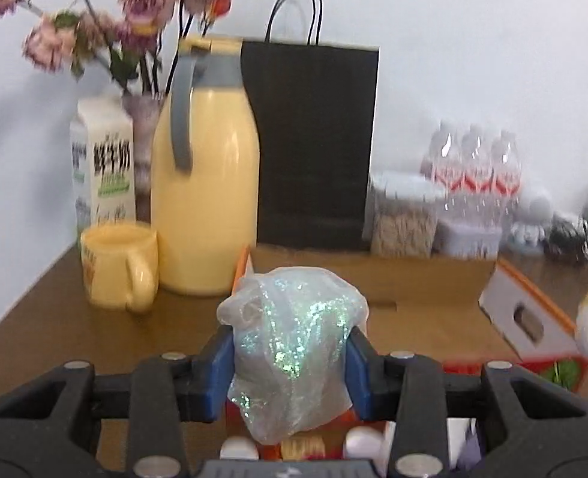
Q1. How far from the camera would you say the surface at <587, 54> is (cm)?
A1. Approx. 73.3 centimetres

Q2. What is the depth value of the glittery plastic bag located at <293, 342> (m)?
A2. Approx. 0.129 metres

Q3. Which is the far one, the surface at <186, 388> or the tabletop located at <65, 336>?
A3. The tabletop located at <65, 336>

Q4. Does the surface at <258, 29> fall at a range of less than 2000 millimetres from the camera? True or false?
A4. True

